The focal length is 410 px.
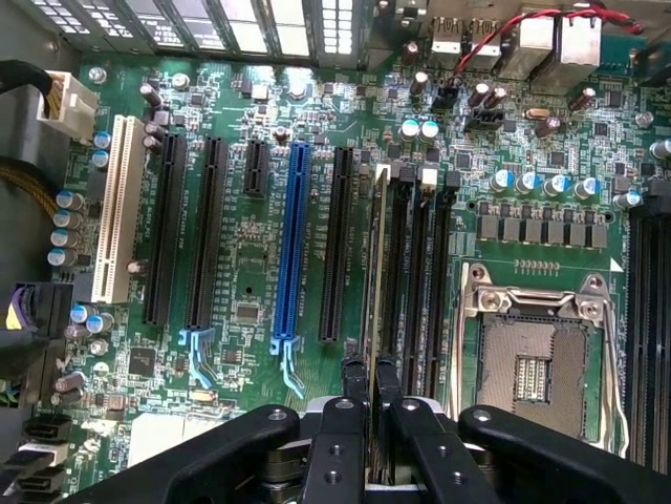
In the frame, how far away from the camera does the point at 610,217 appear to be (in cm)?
19.6

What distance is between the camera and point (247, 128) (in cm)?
20.2

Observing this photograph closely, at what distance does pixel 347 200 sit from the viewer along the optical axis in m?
0.191

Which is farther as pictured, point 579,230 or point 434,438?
point 579,230

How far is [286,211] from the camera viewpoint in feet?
0.618

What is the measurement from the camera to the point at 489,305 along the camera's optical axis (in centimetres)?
19.1

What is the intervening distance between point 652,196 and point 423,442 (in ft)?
0.588

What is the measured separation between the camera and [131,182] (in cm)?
19.0

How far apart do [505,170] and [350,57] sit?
9.2 centimetres

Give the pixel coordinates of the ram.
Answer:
[375, 263]

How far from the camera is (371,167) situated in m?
0.200

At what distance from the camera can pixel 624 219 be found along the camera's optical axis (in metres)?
0.196

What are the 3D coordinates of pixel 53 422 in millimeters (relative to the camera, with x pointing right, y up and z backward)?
(-128, -76, -186)

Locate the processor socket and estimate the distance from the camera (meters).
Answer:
(535, 362), 0.190 meters

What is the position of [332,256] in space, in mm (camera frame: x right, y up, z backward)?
(-1, 0, -188)

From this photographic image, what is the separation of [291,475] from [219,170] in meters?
0.139

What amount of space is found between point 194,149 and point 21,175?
73 millimetres

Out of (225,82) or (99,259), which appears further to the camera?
(225,82)

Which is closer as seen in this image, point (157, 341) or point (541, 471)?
point (541, 471)
